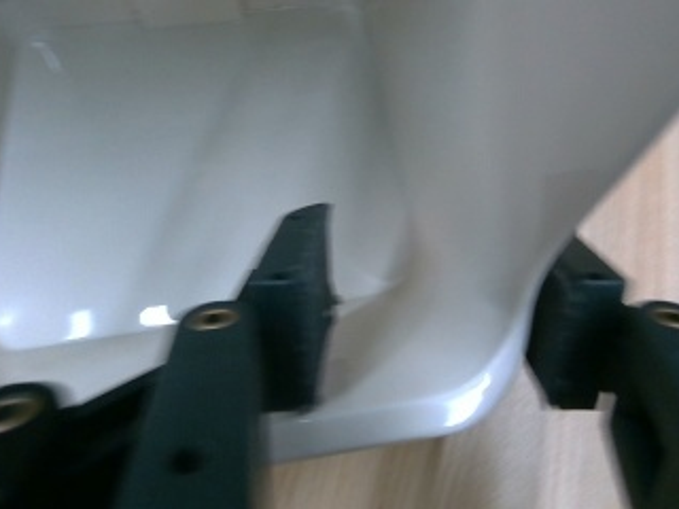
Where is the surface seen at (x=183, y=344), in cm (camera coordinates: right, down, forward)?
(-2.3, 1.3, 7.1)

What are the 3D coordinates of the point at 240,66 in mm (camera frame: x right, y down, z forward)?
(-38, -74, 185)

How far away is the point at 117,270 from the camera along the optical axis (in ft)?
0.507

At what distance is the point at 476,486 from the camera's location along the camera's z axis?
117mm

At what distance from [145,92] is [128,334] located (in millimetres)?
96

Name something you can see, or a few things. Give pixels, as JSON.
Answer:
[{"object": "white wall", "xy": [465, 213]}]

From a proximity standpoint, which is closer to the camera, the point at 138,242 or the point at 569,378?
the point at 569,378

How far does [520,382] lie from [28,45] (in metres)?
0.224

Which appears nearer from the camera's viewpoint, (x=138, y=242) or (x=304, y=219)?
(x=304, y=219)

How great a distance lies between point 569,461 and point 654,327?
69 millimetres

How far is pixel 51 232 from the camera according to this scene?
0.536 feet

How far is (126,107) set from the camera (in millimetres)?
182

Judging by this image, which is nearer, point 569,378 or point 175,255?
point 569,378

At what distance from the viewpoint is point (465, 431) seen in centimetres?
12.3

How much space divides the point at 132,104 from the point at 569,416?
0.607 feet

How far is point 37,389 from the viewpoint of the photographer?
2.53 inches

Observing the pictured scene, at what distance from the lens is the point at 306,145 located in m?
0.171

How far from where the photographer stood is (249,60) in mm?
186
